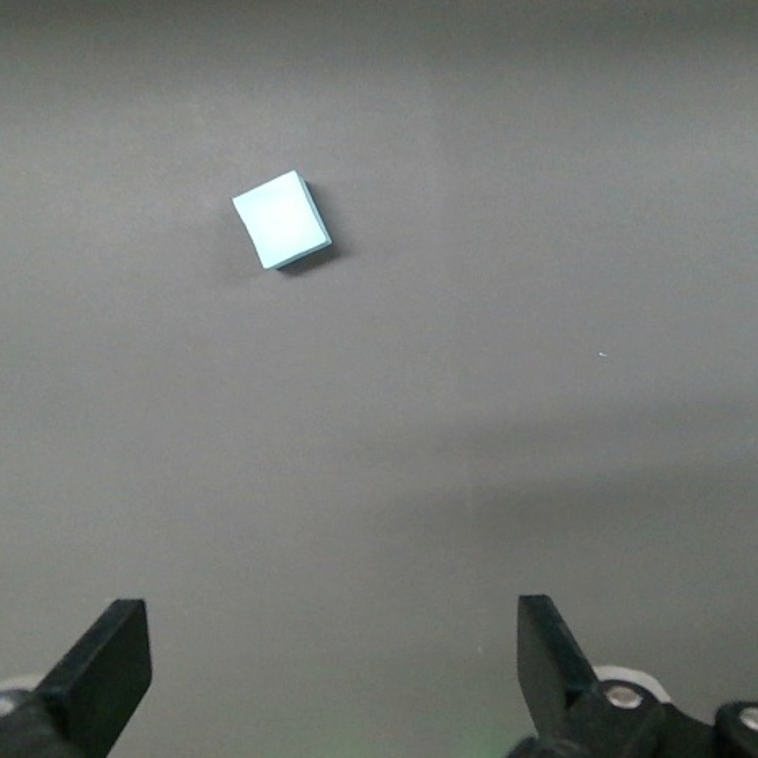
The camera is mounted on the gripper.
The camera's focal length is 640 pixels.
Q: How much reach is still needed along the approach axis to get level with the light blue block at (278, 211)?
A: approximately 14.7 in
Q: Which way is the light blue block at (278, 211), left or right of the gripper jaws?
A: left
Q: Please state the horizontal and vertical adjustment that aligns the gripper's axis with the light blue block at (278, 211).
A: left by 2.8 in / up by 7.3 in
